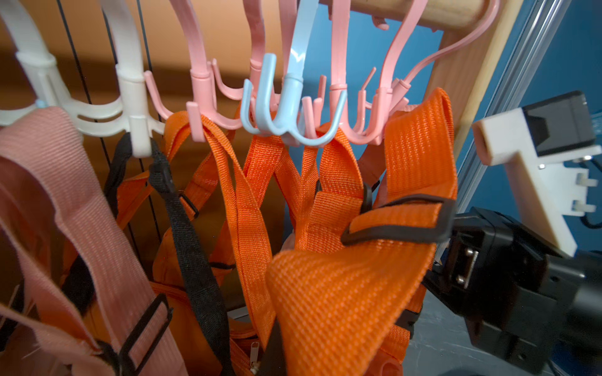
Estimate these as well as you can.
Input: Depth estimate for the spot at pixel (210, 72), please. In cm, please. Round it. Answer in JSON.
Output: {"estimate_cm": 14}
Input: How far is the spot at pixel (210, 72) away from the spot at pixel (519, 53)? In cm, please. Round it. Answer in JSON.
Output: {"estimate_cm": 74}
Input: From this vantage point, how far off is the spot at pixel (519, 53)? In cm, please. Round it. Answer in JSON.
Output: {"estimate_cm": 51}
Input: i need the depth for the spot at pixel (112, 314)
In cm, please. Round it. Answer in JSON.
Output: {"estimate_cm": 13}
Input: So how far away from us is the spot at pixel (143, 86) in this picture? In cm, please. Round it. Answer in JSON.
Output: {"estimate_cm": 13}
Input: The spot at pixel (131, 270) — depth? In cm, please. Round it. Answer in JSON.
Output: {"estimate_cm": 14}
